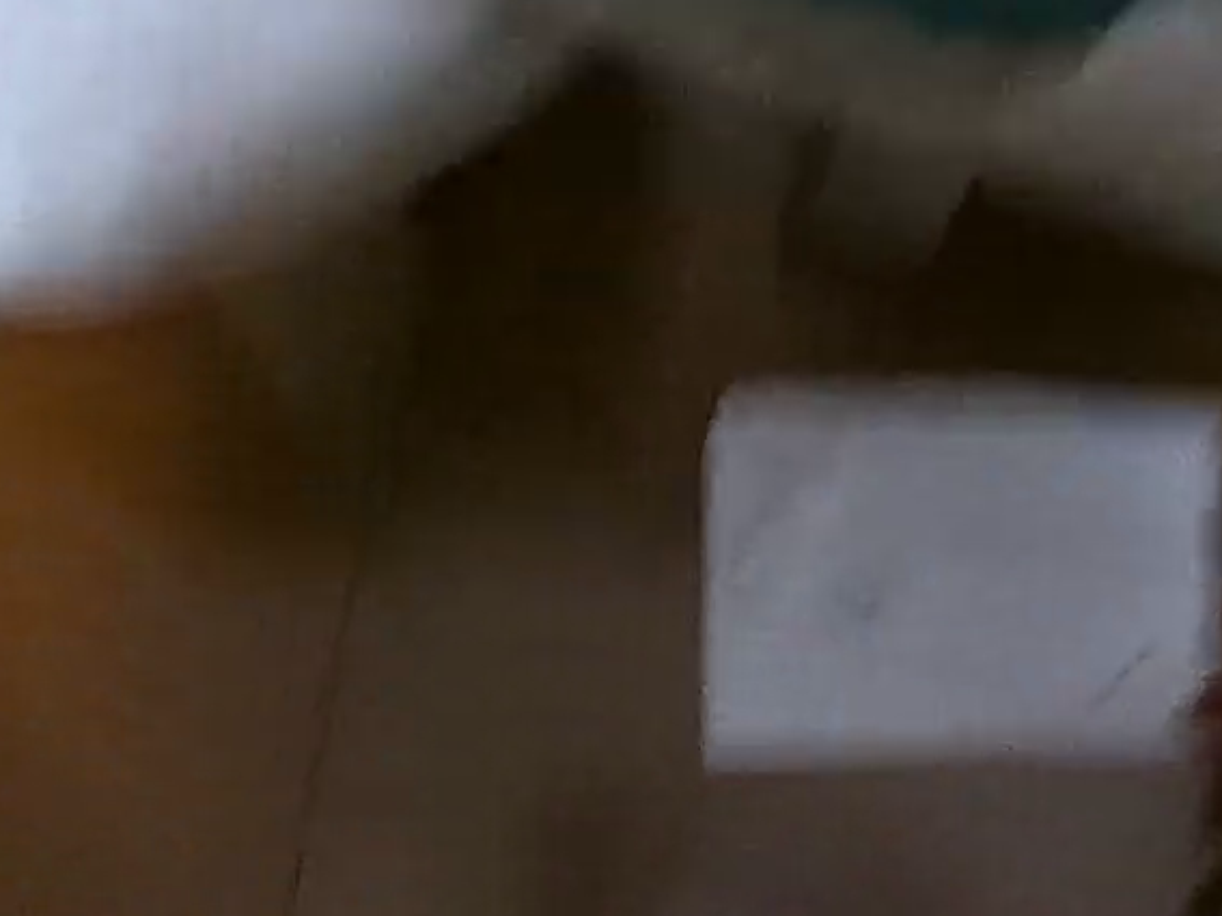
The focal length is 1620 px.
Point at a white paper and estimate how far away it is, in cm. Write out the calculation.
Pixel: (945, 576)
Edge pixels: (705, 575), (1220, 575)
Apparent size = 1220 - 705 = 515 px
Physical size ~ 12.7 cm
Depth = focal length * physical size / apparent size = 1620 * 12.7 / 515 = 39.9 cm
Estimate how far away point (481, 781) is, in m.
0.372
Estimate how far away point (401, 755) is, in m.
0.370
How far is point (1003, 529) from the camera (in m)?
0.388
